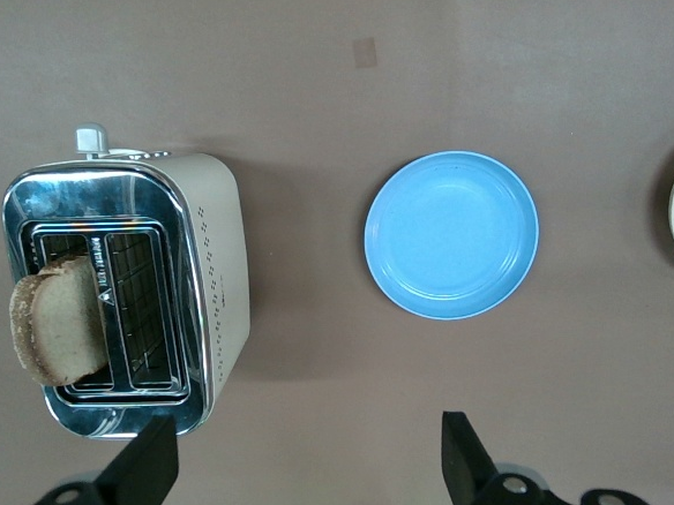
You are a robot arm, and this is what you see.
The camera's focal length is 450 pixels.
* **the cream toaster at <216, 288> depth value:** 16.2 in
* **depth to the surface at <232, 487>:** 25.0 in
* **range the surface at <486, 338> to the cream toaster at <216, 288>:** 13.7 in
